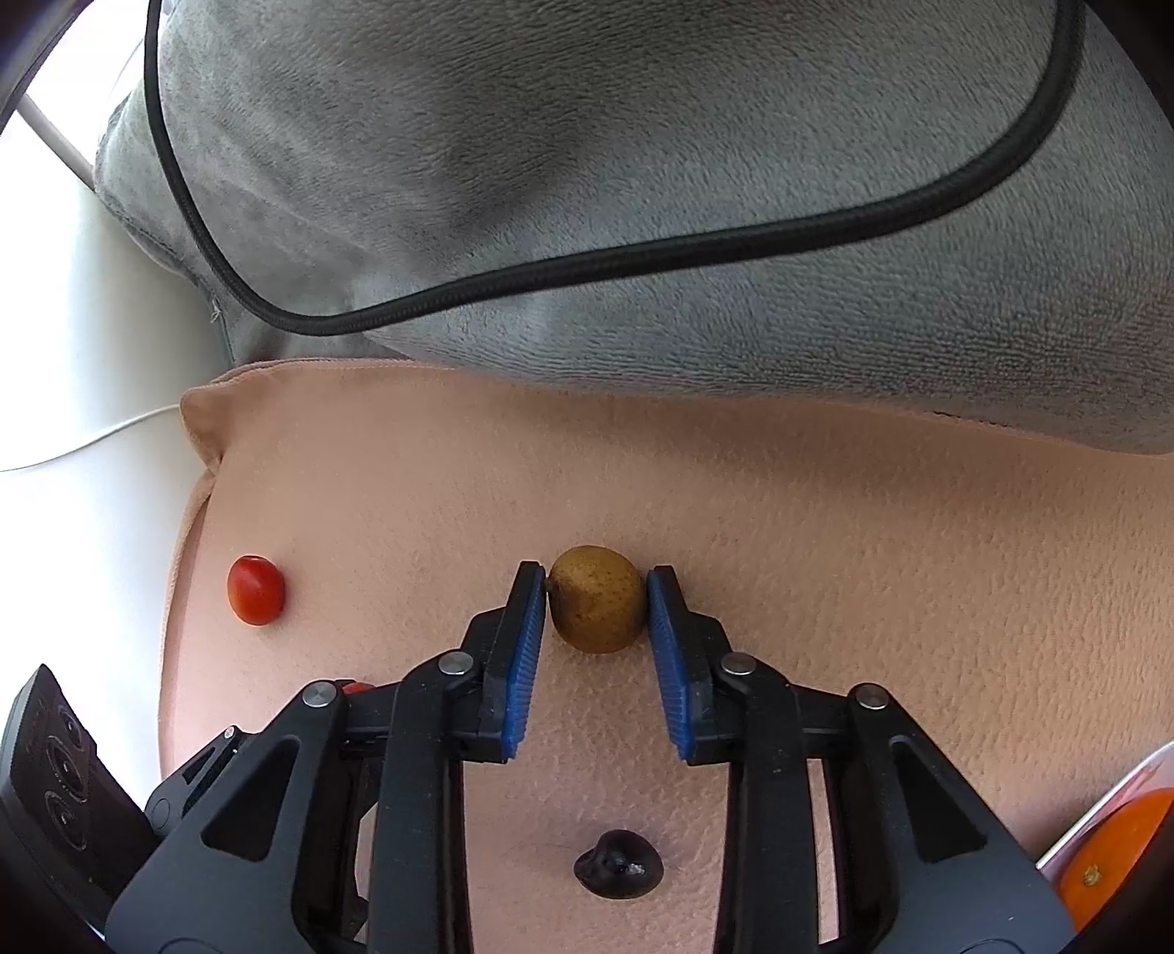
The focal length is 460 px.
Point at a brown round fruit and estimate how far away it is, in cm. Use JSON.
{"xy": [596, 591], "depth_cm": 10.9}
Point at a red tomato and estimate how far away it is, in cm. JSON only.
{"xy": [254, 581], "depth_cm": 15.1}
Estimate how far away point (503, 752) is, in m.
0.064
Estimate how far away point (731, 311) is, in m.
0.080
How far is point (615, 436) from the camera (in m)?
0.134
